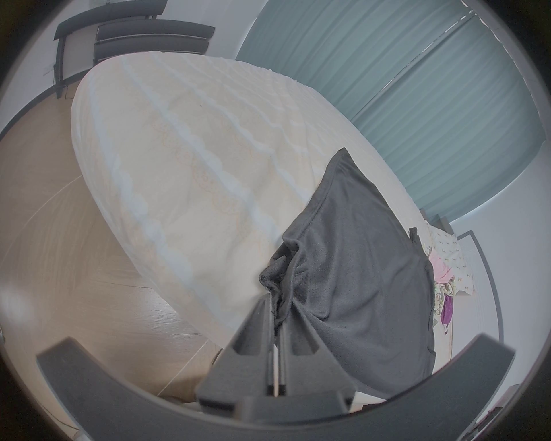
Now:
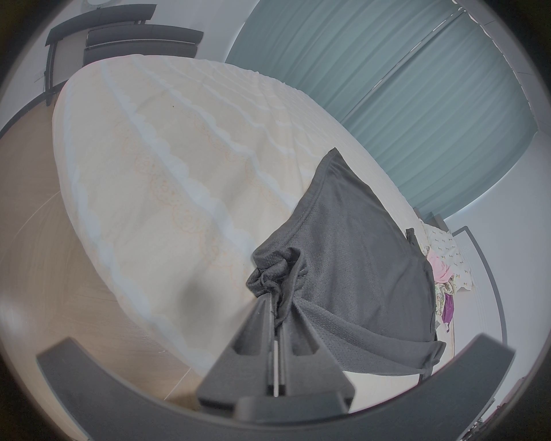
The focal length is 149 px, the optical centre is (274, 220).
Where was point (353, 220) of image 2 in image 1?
[358, 214]
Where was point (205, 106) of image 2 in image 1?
[228, 106]
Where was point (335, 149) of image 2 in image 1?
[344, 149]
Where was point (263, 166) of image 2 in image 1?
[281, 163]
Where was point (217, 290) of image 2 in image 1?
[248, 260]
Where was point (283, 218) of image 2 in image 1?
[299, 208]
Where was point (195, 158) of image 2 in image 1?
[226, 154]
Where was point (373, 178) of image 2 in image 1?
[380, 178]
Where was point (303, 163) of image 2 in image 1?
[315, 162]
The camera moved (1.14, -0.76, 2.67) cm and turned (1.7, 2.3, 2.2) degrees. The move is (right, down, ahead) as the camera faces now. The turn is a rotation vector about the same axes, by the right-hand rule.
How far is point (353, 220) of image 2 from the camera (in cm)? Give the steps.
In image 1: (358, 214)
Lens distortion: too large to triangulate
Estimated depth ≈ 21.0 cm
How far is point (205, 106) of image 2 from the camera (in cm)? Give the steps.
In image 1: (228, 106)
Lens distortion: too large to triangulate
Estimated depth ≈ 16.3 cm
